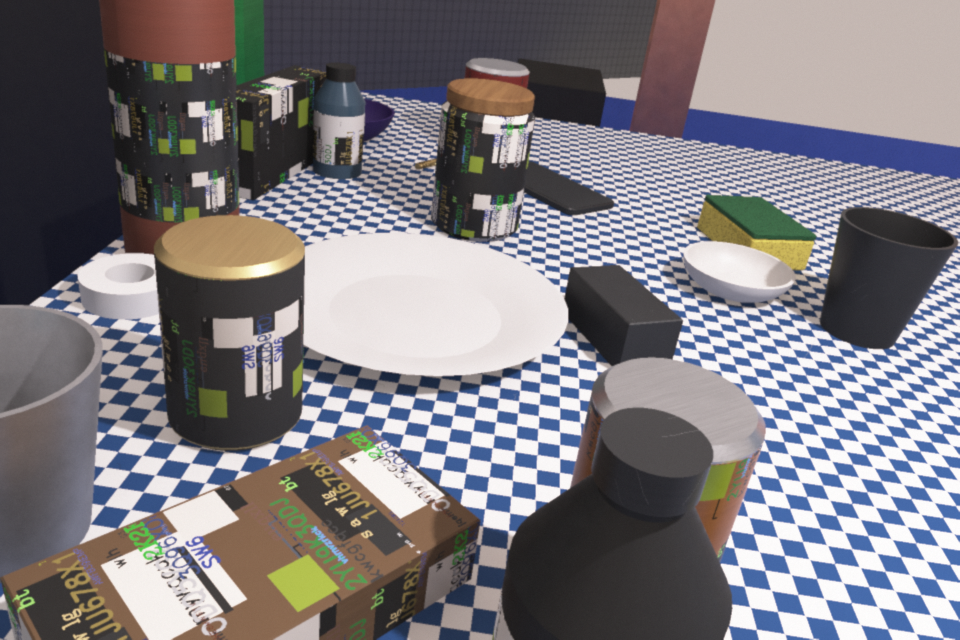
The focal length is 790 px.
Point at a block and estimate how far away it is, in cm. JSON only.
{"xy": [620, 314], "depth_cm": 53.9}
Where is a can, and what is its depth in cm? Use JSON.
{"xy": [231, 329], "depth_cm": 38.6}
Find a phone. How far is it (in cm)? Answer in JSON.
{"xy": [563, 192], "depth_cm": 85.2}
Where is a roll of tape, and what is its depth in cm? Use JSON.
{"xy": [116, 295], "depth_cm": 52.2}
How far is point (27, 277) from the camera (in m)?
1.035
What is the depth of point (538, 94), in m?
3.068
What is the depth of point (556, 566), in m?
0.214
